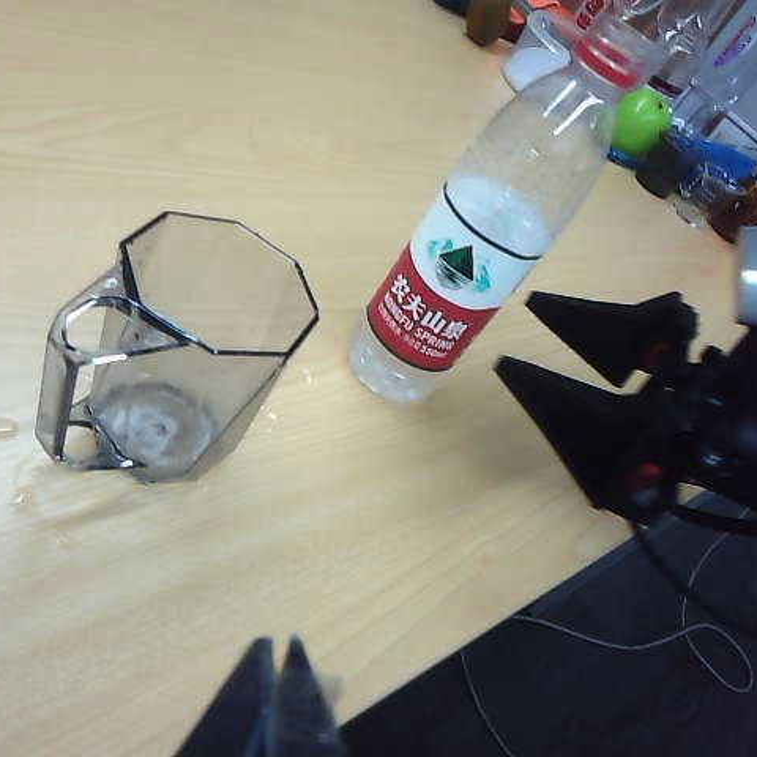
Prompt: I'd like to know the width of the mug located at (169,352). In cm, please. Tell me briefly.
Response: In reality, the mug located at (169,352) is 8.8cm wide.

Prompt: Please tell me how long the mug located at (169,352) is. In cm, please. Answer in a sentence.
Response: The true length of the mug located at (169,352), not its pixel size, is 12.9cm.

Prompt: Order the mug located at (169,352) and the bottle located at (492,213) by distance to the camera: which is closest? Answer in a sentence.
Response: The mug located at (169,352) and the bottle located at (492,213) differ in depth, and the closer of them is the mug.

